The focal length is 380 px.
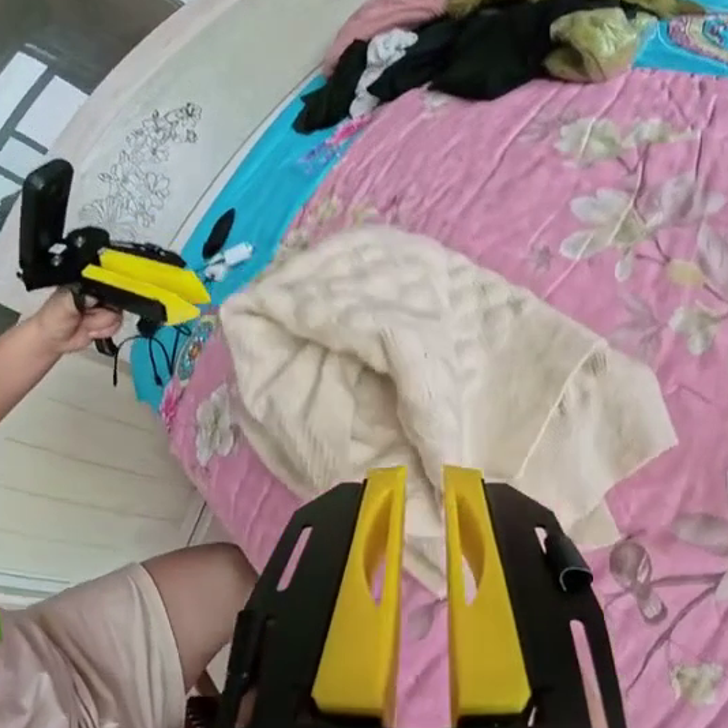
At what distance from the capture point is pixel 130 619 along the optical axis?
1.193ft

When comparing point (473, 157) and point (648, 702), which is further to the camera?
point (473, 157)

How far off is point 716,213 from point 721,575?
0.33 meters

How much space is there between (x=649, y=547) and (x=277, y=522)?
0.38m

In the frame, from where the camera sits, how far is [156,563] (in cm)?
47.1

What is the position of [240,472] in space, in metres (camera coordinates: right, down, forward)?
(-0.169, 0.137, 0.485)

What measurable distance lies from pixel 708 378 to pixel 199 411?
0.67 metres

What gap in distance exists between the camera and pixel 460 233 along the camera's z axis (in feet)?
1.40

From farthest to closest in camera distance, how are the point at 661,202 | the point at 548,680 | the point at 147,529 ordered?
1. the point at 147,529
2. the point at 661,202
3. the point at 548,680

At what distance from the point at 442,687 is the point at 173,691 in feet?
1.22

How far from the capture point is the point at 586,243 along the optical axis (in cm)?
33.1

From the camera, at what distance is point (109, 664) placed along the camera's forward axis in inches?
11.63

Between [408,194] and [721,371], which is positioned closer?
[721,371]

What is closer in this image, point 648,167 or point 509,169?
point 648,167

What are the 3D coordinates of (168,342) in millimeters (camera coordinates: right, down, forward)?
(-455, -68, 848)

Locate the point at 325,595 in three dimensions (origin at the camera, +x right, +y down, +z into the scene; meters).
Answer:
(-0.009, 0.046, 0.068)

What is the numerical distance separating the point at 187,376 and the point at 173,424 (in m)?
0.09

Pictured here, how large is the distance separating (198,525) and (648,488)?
66.86 inches

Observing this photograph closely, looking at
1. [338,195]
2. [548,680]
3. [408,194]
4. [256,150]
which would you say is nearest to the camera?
[548,680]

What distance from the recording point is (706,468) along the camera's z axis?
0.19 m

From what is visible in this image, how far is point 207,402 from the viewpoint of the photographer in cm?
59.8

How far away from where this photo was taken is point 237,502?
475 mm

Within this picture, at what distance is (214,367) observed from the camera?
0.63 metres
